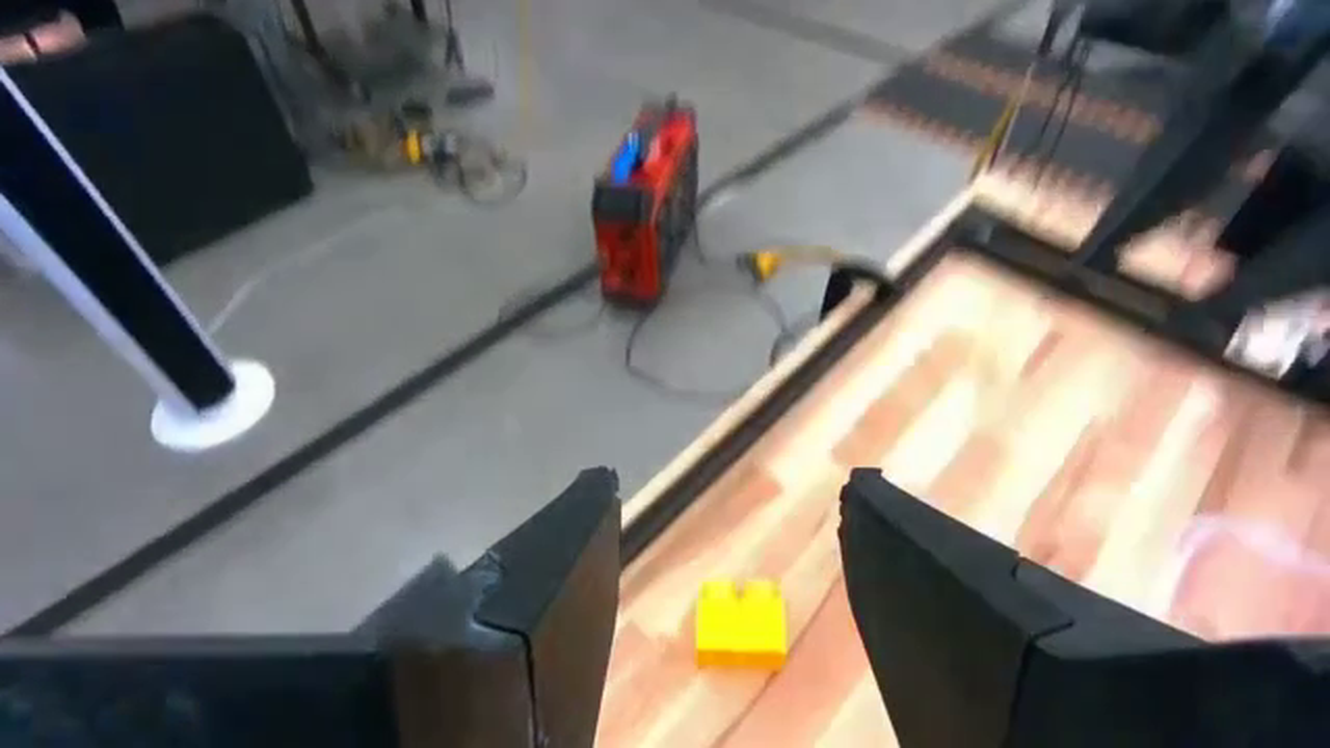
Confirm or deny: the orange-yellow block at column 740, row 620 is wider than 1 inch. Yes
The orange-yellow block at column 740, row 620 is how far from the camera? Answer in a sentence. Seen from the camera, the orange-yellow block at column 740, row 620 lies at a depth of 47.6 centimeters.
